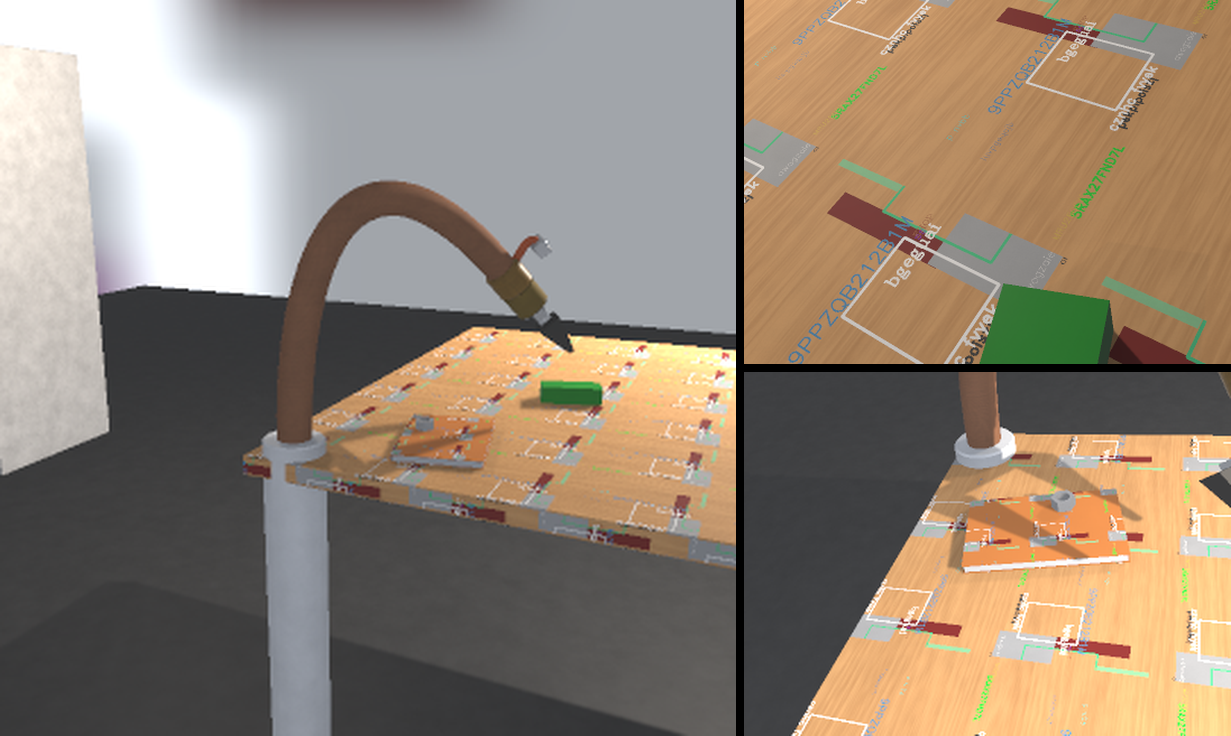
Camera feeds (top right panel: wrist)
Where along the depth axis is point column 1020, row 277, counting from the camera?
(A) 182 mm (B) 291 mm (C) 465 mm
B

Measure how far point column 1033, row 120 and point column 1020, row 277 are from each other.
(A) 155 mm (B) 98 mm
B

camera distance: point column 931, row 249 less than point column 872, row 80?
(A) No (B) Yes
B

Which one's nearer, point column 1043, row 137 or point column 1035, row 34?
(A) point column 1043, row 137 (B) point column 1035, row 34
A

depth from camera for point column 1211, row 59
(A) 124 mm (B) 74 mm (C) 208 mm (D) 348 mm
D

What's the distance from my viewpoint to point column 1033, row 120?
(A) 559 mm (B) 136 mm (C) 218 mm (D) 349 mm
D

